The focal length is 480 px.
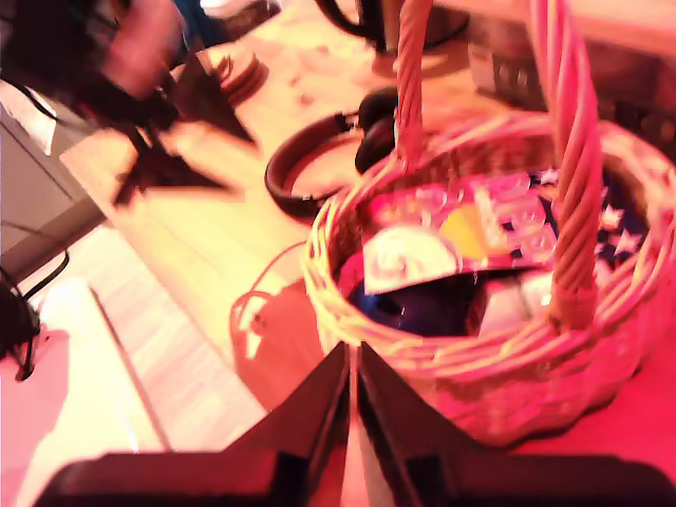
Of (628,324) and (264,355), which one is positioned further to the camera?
(264,355)

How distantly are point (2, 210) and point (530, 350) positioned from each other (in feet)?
7.212

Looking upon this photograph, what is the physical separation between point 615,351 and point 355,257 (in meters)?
0.161

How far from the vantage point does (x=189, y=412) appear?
1334mm

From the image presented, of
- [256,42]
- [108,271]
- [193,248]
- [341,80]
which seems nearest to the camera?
[193,248]

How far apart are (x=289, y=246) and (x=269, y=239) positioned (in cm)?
3.1

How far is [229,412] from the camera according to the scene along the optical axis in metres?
1.296

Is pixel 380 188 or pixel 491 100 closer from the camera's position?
pixel 380 188

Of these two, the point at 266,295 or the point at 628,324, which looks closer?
the point at 628,324

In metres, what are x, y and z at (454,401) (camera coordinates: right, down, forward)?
(0.055, 0.075, 0.242)

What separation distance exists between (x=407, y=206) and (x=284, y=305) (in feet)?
0.599

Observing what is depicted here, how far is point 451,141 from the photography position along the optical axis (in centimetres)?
34.5

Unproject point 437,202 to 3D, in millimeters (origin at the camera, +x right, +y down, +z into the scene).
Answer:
(64, -35, 326)

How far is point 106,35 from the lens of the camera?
321 mm

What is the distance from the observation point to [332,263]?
12.20 inches

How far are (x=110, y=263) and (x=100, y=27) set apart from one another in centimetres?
179.7

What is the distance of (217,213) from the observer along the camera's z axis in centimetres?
59.3

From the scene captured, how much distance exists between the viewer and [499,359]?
221 mm

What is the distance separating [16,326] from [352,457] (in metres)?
0.381

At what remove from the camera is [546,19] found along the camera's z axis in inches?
6.21

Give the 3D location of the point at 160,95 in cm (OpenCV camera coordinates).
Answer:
(-14.7, -12.6, 38.6)

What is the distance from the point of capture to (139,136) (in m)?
0.392

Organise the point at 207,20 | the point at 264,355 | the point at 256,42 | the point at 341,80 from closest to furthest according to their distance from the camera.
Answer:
the point at 264,355 → the point at 341,80 → the point at 256,42 → the point at 207,20
